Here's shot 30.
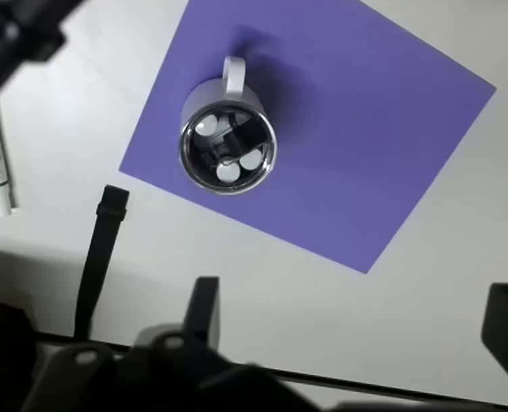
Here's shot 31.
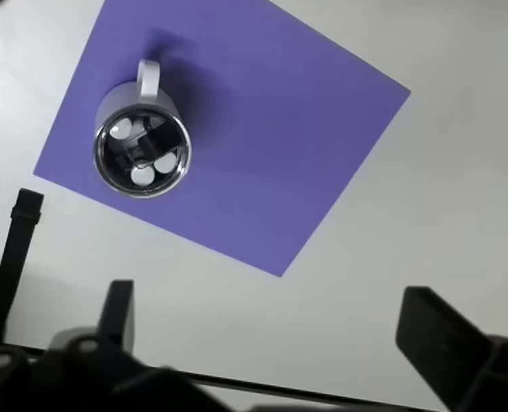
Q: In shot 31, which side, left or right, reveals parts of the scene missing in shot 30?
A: right
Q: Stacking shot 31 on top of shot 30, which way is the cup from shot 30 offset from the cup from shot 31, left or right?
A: right
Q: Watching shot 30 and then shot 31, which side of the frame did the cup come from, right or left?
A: right
